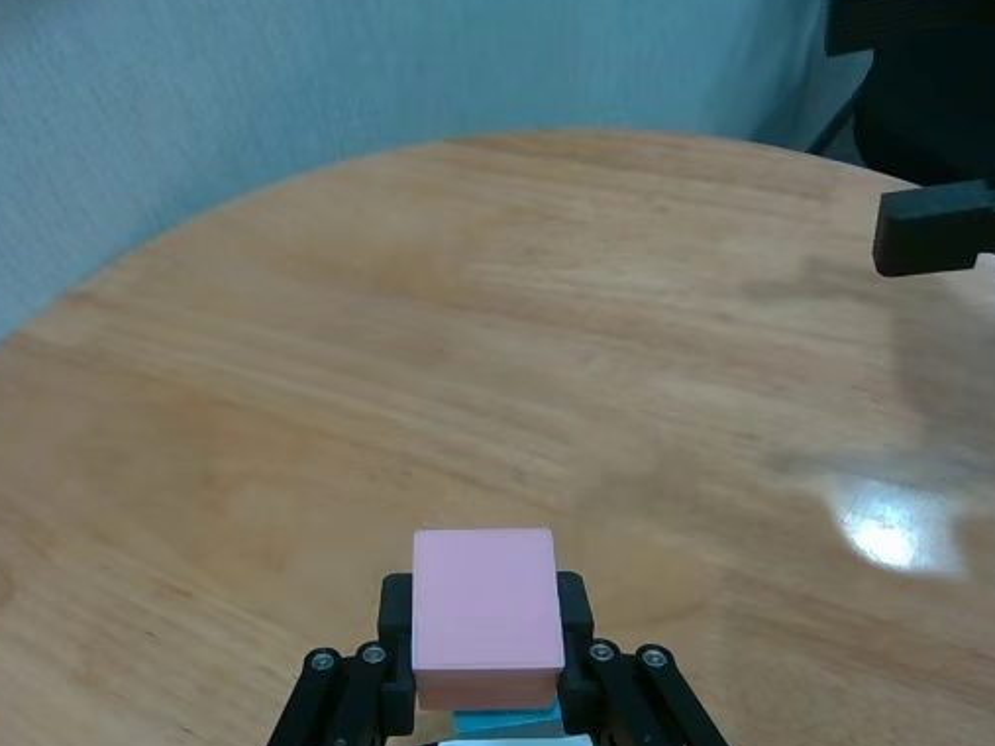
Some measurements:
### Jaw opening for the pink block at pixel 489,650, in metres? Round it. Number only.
0.03

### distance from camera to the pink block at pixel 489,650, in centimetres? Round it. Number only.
14

